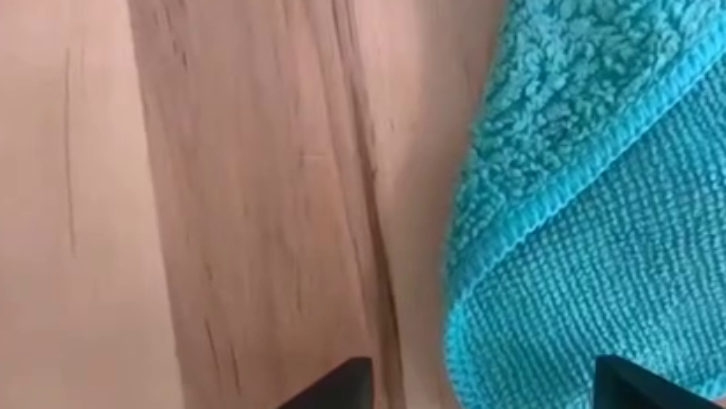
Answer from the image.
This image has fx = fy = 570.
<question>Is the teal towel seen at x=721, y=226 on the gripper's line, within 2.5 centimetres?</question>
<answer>no</answer>
